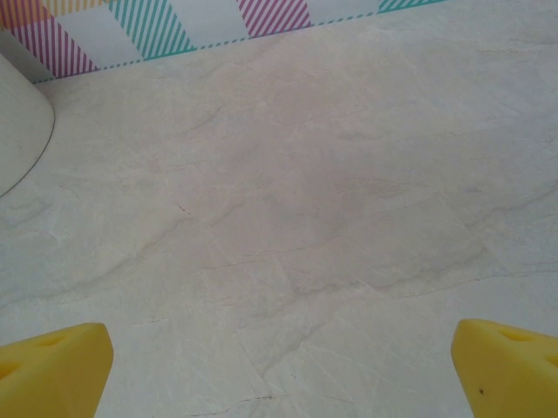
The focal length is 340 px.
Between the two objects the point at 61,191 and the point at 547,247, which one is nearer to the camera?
the point at 547,247

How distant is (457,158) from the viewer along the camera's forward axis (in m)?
0.304

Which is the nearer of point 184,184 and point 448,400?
point 448,400

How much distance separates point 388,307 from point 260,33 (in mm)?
399

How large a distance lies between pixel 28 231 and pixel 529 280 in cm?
51.2

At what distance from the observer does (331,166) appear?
1.103 ft

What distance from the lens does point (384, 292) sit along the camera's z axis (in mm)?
271

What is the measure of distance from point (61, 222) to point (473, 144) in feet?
1.471

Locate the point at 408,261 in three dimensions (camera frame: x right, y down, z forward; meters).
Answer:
(0.108, 0.042, 0.277)

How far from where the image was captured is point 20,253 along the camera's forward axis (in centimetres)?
39.7

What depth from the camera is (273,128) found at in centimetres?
37.9

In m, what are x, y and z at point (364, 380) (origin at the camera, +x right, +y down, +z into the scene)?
(0.065, 0.124, 0.247)

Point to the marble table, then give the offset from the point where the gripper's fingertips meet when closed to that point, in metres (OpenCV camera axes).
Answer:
(330,199), offset (0.051, -0.045, 0.228)

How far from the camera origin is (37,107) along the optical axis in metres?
0.472

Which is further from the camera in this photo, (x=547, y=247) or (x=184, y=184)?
(x=184, y=184)

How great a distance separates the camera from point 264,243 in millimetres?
319

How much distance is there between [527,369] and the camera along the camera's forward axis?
0.217 feet

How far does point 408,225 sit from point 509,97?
16.2 cm
